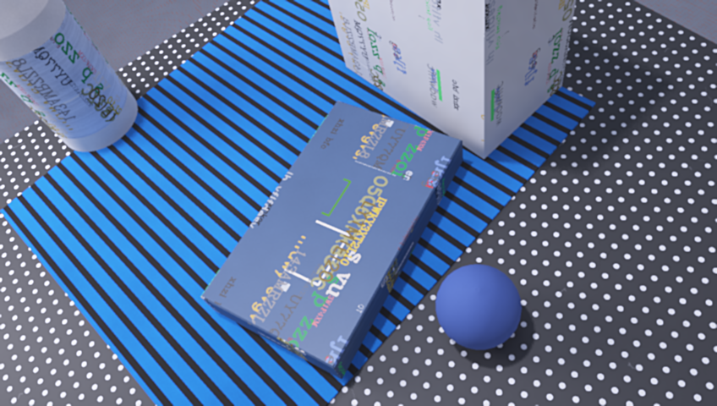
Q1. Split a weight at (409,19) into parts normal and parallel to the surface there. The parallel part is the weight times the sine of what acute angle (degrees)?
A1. 90°

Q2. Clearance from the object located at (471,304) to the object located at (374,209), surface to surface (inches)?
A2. 1.1 inches

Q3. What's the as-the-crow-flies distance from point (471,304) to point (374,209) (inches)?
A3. 3.2 inches

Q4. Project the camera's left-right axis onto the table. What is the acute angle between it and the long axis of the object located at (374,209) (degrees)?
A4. 60°

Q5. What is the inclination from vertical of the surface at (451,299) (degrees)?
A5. 51°

